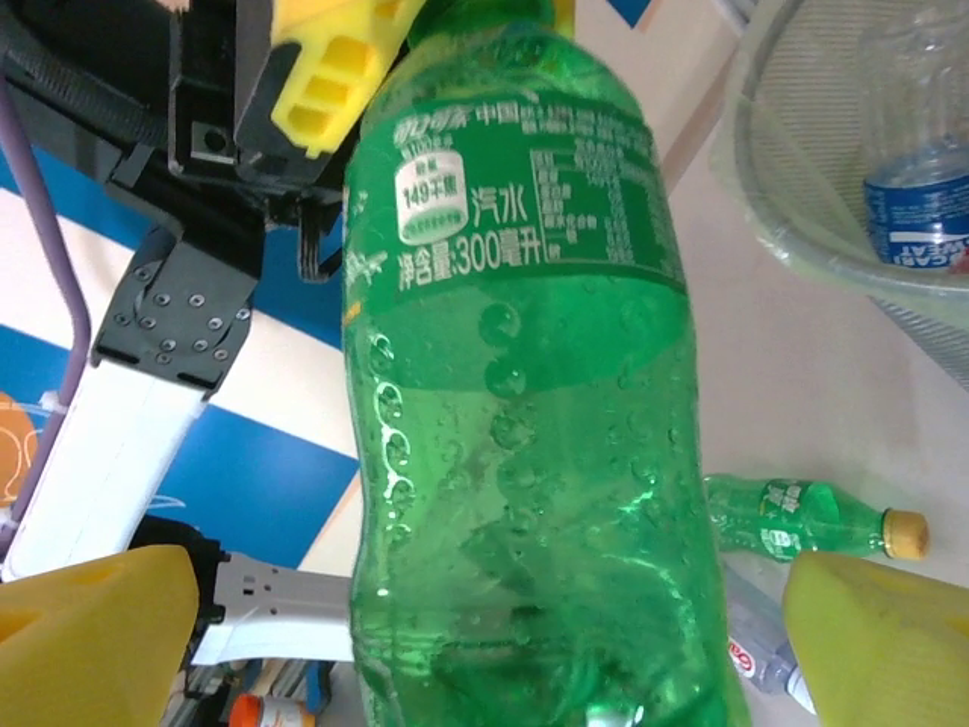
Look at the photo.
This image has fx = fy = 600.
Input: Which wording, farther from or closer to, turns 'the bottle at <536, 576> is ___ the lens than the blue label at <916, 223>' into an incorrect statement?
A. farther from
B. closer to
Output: A
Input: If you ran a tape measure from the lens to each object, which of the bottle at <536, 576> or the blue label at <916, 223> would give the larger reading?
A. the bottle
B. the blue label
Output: B
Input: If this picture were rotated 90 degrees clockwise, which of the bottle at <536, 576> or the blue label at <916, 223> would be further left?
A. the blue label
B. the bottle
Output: B
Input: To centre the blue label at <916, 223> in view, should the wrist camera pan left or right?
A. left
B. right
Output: B
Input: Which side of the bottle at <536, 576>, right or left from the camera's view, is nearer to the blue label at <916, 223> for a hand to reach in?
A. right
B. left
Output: A
